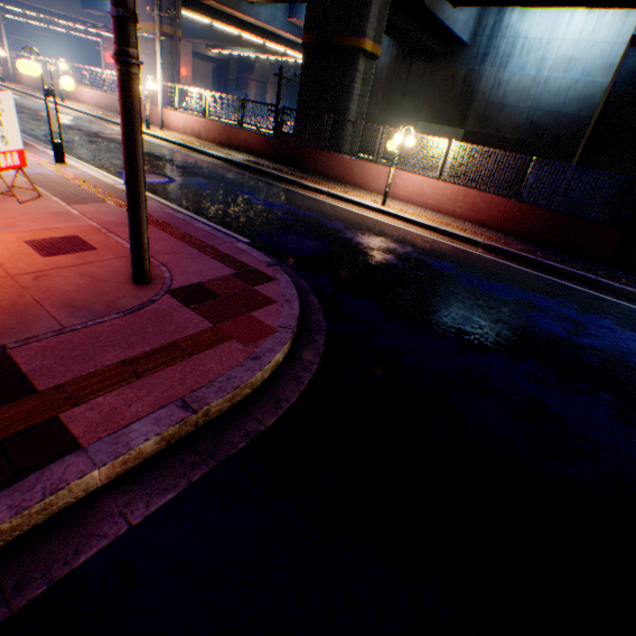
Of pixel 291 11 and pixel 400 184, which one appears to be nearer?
pixel 400 184

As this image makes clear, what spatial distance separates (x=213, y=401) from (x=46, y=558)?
1.33 meters

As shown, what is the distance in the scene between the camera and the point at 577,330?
6.09 meters

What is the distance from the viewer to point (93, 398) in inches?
114

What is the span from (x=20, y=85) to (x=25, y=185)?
33546mm

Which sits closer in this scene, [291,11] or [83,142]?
[83,142]

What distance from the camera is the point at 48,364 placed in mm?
3128

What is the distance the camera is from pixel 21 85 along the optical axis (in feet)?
97.6

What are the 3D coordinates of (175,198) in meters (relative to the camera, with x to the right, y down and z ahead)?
(-3.57, -3.00, 9.02)

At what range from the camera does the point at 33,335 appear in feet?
11.2

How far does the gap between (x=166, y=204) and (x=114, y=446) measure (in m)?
7.24

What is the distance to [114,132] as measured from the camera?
17.2 m

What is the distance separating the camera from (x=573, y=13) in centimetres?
1625

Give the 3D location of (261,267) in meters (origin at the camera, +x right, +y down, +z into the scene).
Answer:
(-0.89, -0.81, 5.67)

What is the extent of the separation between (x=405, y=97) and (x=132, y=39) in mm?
23060

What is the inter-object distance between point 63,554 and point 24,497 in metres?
0.40

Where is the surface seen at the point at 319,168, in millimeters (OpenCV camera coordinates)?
(85, -6154, 14540)

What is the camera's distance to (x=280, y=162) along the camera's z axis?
15703mm

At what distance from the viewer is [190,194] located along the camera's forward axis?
31.7 ft

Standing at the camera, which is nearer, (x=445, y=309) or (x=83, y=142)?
(x=445, y=309)

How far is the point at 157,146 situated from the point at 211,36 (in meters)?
40.6

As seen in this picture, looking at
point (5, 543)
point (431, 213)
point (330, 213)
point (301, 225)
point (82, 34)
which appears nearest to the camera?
point (5, 543)

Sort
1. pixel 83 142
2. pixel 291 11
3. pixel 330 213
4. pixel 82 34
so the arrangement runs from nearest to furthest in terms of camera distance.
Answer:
pixel 330 213 → pixel 83 142 → pixel 291 11 → pixel 82 34
